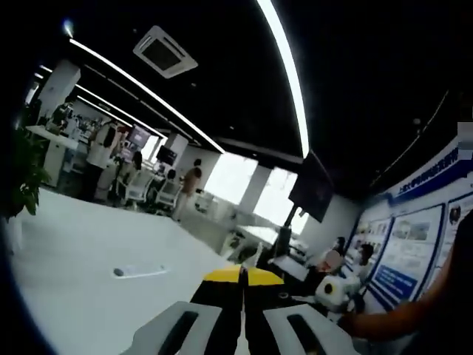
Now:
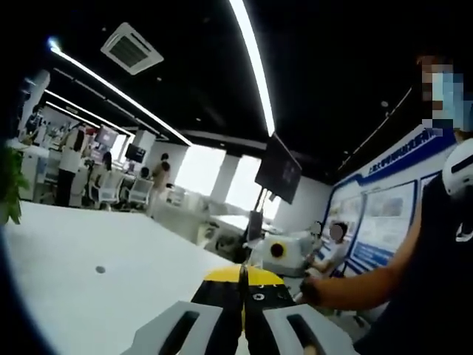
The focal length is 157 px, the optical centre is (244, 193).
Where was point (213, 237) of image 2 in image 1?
[238, 247]
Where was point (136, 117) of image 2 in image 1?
[169, 120]
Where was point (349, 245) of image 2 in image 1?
[372, 267]
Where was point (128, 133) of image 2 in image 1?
[161, 135]
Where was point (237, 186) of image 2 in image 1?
[267, 198]
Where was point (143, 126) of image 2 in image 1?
[175, 130]
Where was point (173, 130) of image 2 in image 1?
[206, 136]
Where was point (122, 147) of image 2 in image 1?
[153, 148]
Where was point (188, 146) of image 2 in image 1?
[220, 154]
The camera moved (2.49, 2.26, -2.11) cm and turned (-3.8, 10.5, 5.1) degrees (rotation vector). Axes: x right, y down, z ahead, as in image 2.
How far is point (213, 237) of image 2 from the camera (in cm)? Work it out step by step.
In image 1: (238, 247)
Lens distortion: small
Without the rotation = (238, 247) rotated by (3.8, -10.5, -5.1) degrees = (214, 238)
Parallax in x = 214 − 213 = 1 px, too small to triangulate
Estimated depth ≈ 235.5 cm
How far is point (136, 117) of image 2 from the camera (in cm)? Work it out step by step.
In image 1: (169, 120)
Lens distortion: too large to triangulate
Estimated depth ≈ 411.1 cm
